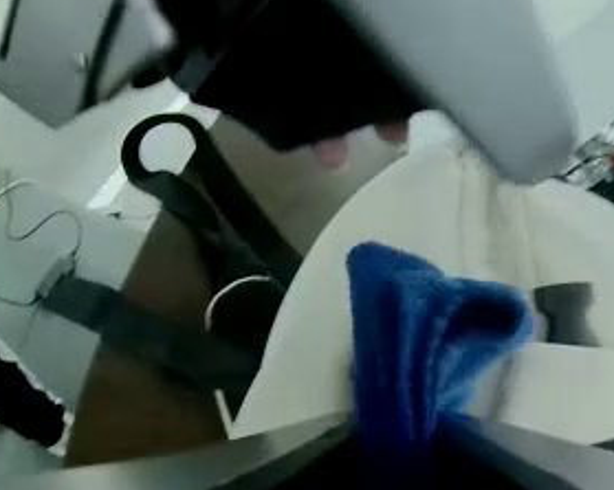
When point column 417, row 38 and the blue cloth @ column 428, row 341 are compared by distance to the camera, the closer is point column 417, row 38.
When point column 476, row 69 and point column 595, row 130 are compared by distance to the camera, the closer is point column 476, row 69.
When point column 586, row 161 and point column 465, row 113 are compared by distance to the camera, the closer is point column 465, row 113.
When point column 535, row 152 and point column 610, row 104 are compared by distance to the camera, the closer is point column 535, row 152.
